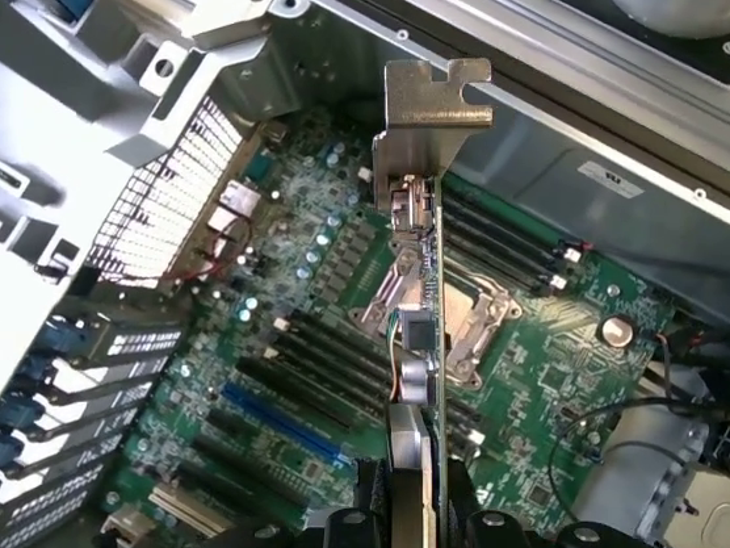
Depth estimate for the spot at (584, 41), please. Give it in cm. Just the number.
39.0

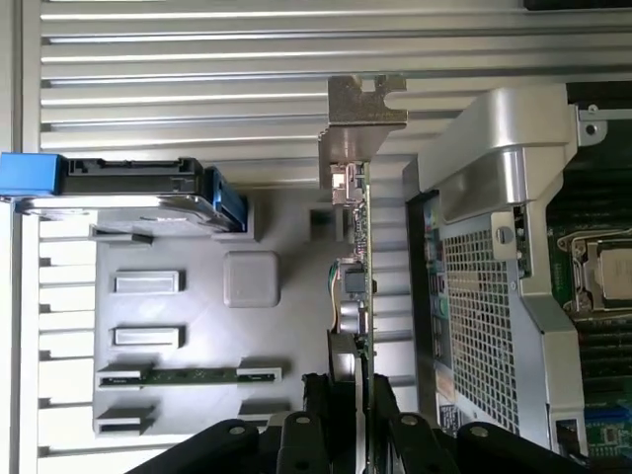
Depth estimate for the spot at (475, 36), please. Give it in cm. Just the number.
36.9

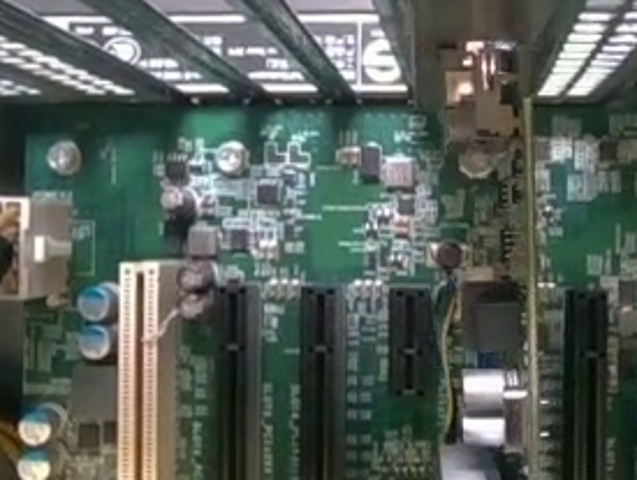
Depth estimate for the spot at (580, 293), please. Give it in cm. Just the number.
20.3

